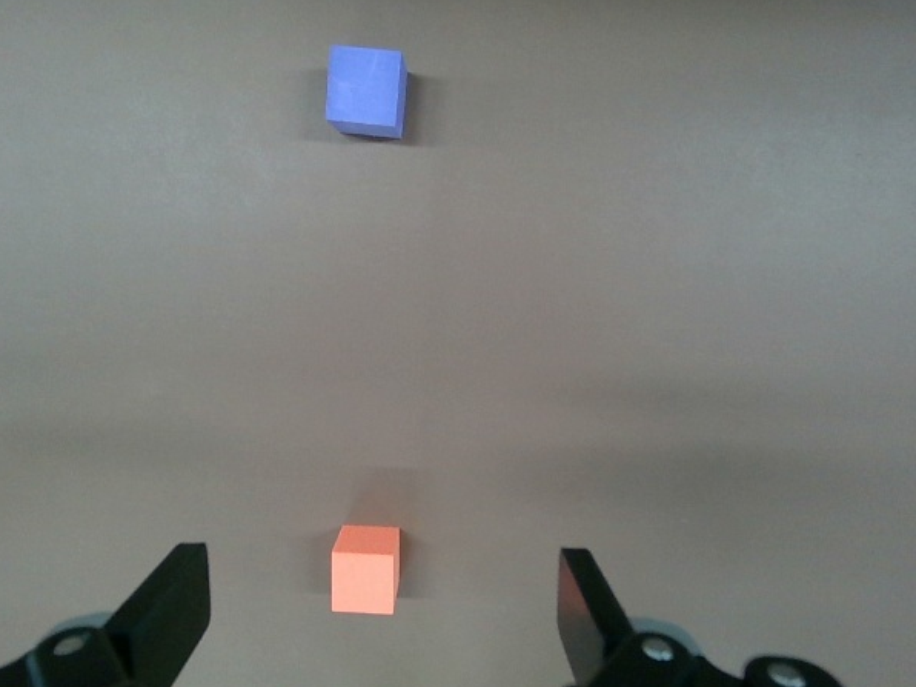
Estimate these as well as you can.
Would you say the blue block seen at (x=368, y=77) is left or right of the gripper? left
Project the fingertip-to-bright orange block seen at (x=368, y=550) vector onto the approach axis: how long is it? 39.4 cm
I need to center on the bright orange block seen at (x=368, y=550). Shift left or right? left
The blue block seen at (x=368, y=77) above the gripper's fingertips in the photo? yes
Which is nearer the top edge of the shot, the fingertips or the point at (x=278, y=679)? the fingertips
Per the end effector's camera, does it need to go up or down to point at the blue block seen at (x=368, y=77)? up
